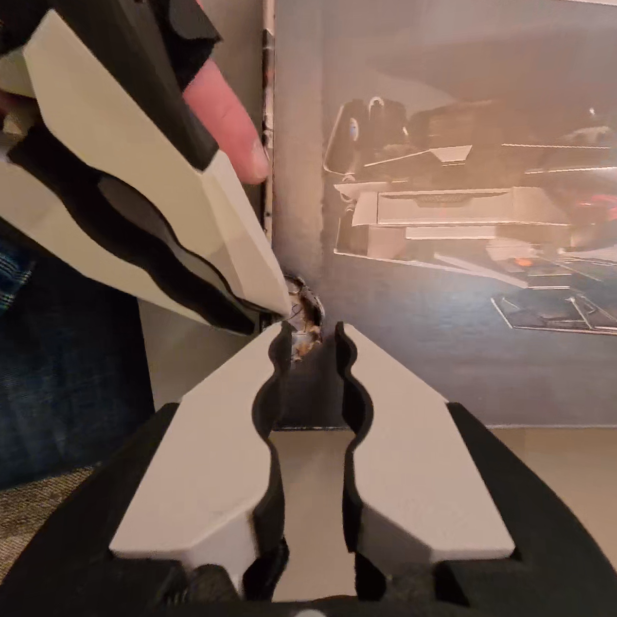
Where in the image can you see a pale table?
[606, 555]

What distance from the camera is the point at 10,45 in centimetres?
9.8

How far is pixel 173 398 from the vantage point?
0.213 m

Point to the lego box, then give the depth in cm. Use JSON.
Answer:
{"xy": [505, 210], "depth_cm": 17.6}

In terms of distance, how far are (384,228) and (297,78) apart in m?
0.072

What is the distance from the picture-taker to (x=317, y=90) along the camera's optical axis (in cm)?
17.8

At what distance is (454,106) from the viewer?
183 mm

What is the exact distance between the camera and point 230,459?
7.5 centimetres

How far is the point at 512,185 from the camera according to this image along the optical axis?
17.9 cm

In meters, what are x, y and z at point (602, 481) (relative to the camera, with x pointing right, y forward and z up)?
(0.180, 0.223, -0.107)

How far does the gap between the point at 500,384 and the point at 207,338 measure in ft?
0.496

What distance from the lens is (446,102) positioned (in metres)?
0.183

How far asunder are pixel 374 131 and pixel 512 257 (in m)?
0.080

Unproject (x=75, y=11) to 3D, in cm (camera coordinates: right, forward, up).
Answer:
(-4.8, 9.1, 5.9)

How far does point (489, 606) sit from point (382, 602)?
0.016 metres

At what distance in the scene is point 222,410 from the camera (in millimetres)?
89
